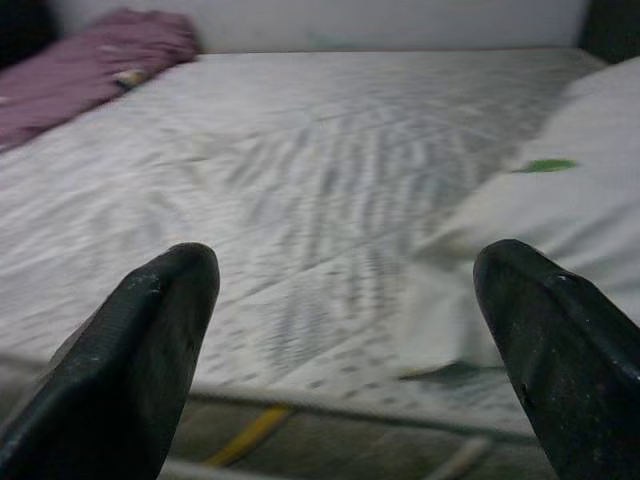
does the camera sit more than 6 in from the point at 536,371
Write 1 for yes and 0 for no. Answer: 0
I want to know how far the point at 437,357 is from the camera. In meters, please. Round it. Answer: 0.30 m
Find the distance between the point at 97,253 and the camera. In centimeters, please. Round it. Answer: 47 cm
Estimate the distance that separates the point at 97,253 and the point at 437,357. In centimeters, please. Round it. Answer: 39 cm
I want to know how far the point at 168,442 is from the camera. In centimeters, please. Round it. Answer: 7 cm
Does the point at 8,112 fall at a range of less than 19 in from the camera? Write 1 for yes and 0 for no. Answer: 0
